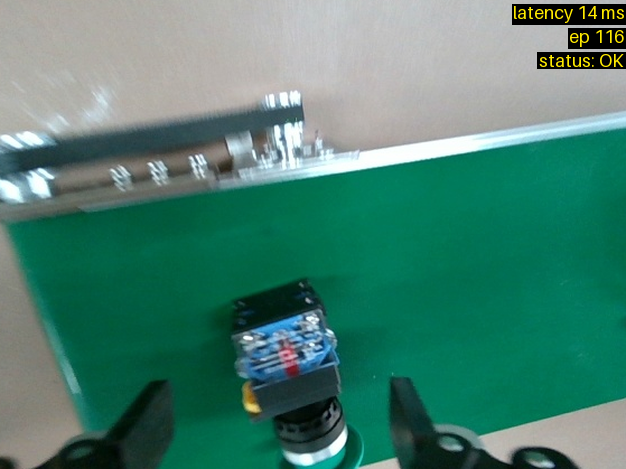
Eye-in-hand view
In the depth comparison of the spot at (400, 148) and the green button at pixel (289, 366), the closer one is the green button at pixel (289, 366).
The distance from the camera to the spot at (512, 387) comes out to eight inches.
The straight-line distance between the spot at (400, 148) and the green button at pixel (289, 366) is five inches.
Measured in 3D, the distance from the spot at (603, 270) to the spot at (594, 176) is two inches.
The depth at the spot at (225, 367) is seven inches.
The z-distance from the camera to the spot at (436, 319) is eight inches.
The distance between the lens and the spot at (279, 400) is seven inches.
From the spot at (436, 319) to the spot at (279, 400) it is three inches.
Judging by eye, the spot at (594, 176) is seven inches from the camera.
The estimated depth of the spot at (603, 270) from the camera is eight inches.
